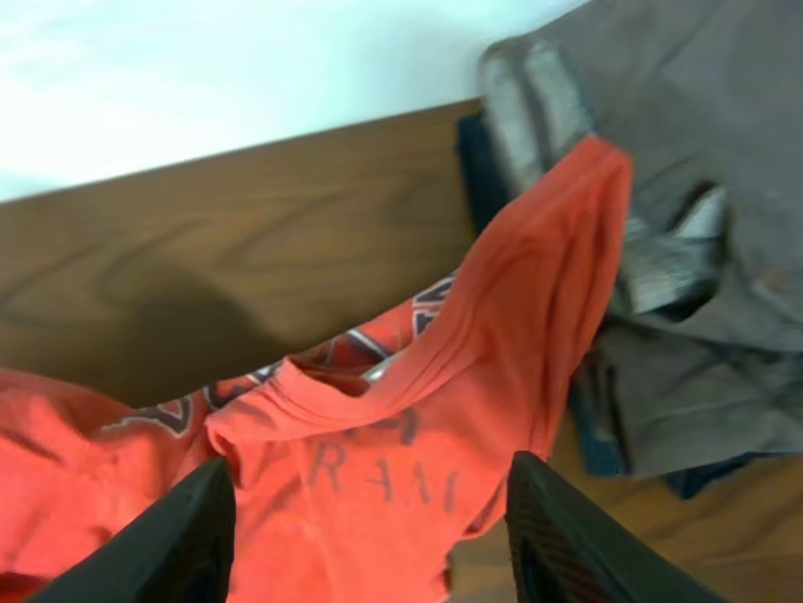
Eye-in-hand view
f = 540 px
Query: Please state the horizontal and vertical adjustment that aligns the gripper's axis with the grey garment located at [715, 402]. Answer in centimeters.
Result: 14.8 centimeters right, 6.4 centimeters down
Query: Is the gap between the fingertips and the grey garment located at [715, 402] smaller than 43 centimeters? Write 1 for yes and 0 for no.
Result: 1
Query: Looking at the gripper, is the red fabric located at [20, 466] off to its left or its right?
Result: left
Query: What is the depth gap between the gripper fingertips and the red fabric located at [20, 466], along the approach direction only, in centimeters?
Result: roughly 10.1 centimeters
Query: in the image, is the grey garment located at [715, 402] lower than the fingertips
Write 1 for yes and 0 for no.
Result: 0
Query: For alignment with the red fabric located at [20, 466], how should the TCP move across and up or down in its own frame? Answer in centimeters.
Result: 14.3 centimeters left, 8.4 centimeters down
